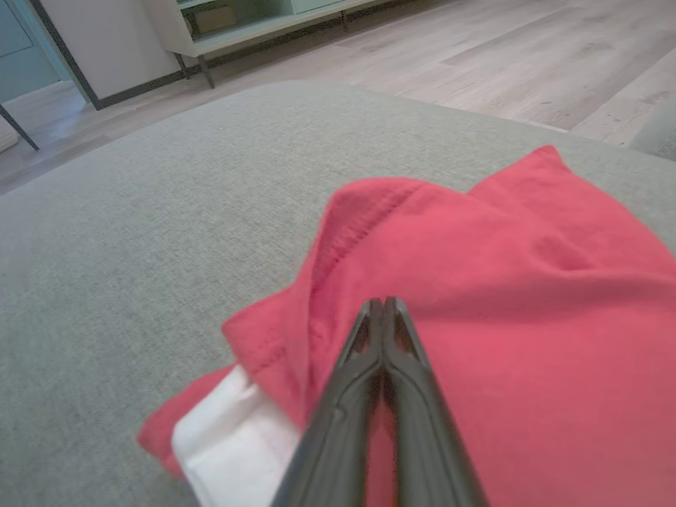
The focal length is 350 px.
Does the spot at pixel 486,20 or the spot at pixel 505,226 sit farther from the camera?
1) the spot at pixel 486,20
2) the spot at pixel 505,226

1) the spot at pixel 486,20

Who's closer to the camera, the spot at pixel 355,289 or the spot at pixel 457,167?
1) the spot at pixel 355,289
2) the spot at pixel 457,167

1) the spot at pixel 355,289

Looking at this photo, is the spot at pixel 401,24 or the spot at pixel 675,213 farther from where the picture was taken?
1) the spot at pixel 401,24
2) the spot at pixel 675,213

1) the spot at pixel 401,24

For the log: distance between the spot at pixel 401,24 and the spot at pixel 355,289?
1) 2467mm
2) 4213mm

1) 2467mm

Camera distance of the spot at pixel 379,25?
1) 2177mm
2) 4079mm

1) 2177mm

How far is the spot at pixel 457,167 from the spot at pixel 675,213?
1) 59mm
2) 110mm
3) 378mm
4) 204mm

2) 110mm

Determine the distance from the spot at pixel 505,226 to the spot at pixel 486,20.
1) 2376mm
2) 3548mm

1) 2376mm

